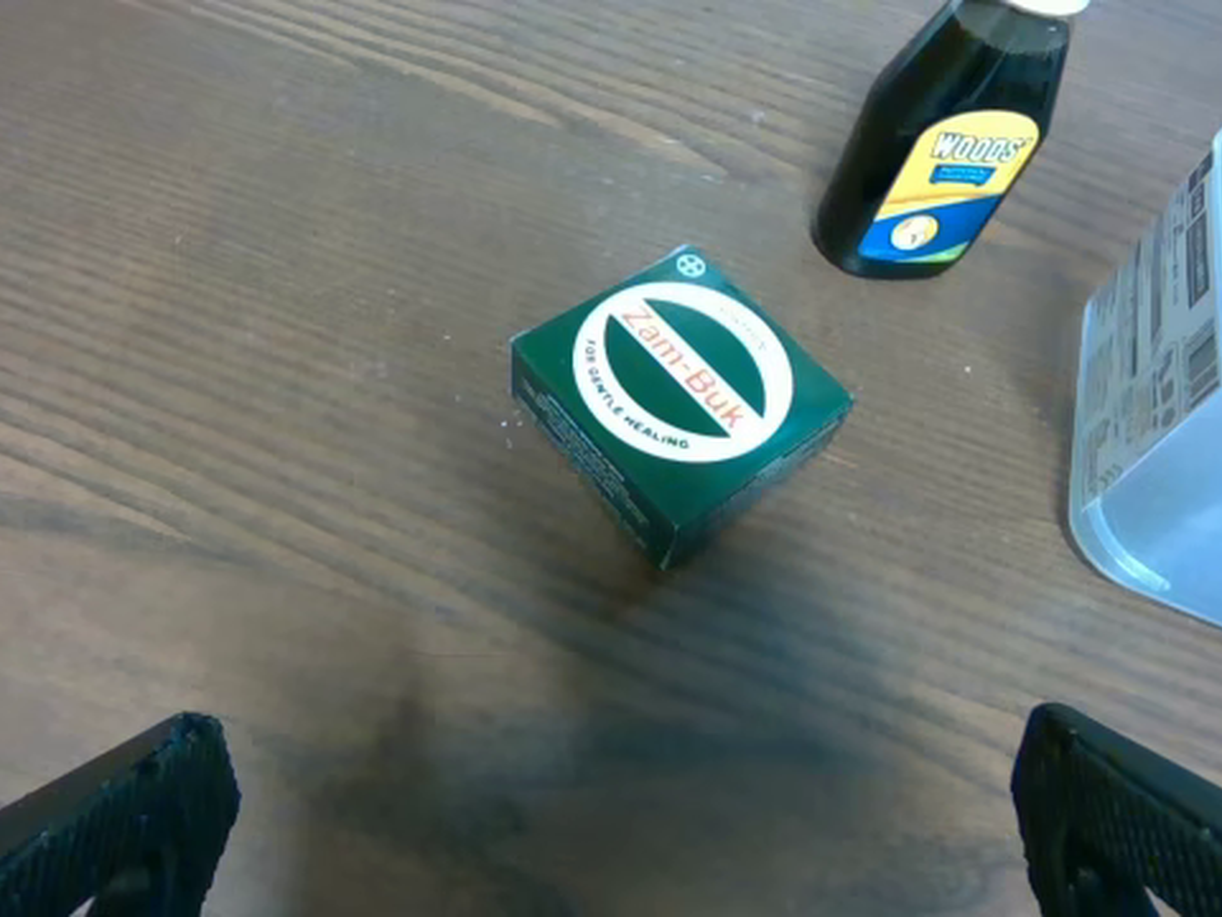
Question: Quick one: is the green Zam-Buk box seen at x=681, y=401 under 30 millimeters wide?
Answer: no

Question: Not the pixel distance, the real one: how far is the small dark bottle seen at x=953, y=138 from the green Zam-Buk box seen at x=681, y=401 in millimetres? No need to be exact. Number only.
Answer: 108

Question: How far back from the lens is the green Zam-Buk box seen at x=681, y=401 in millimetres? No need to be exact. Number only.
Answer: 204

